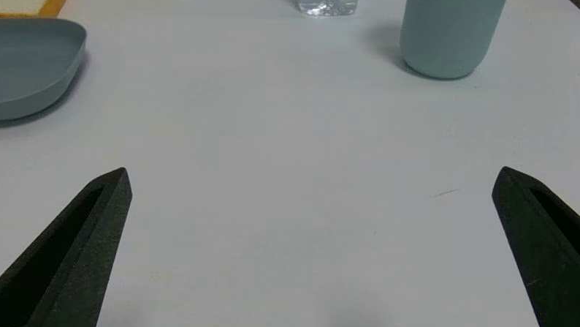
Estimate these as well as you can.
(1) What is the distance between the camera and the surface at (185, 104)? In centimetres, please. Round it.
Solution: ~33 centimetres.
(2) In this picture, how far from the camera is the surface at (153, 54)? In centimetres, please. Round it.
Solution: ~39 centimetres.
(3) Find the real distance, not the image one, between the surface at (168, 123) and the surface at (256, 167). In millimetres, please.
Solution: ~75 millimetres.
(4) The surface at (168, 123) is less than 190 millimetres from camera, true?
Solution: No.
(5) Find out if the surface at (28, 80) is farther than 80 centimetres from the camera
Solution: No.
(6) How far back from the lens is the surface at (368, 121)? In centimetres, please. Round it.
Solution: ~33 centimetres.
